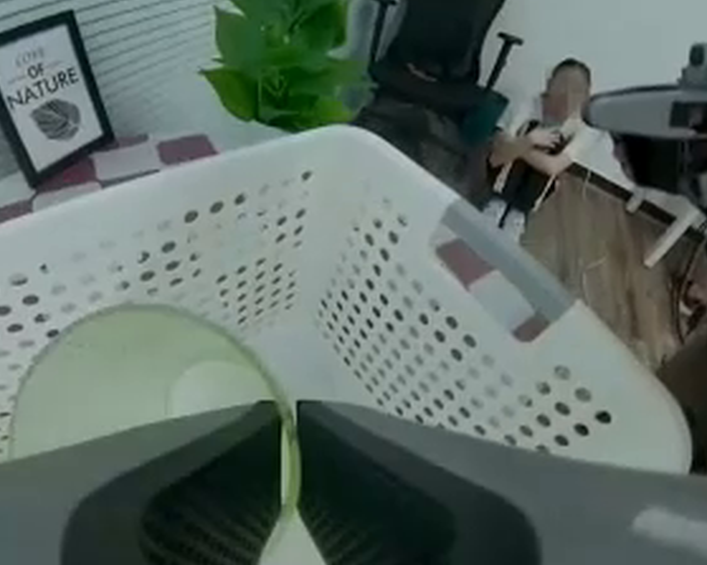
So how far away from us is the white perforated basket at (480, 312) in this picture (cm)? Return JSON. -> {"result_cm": 21.9}
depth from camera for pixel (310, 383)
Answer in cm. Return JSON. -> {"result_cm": 34.0}
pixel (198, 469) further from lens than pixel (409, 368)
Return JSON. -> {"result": false}
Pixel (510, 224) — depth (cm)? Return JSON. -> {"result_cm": 163.0}
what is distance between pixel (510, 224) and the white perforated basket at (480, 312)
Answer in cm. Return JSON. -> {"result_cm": 156.1}
